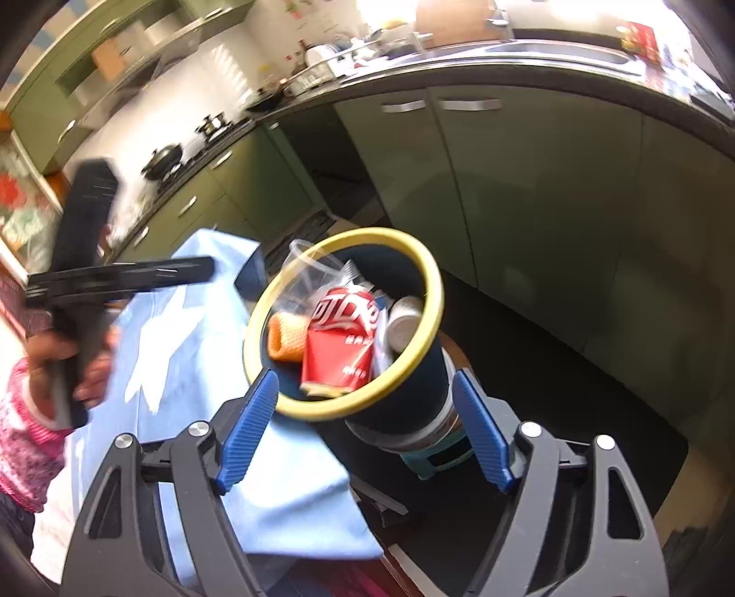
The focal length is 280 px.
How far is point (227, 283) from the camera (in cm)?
38.4
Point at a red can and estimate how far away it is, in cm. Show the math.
Pixel: (338, 355)
Endpoints: (306, 337), (372, 346)
Span in the image = sqrt((372 - 306)**2 + (346 - 337)**2) = 67 px
True span ~ 6.7 cm
Distance from the camera = focal length * true span / span in the image = 280 * 6.7 / 67 = 28.0 cm
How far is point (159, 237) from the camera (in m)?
1.297
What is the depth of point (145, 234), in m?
1.235
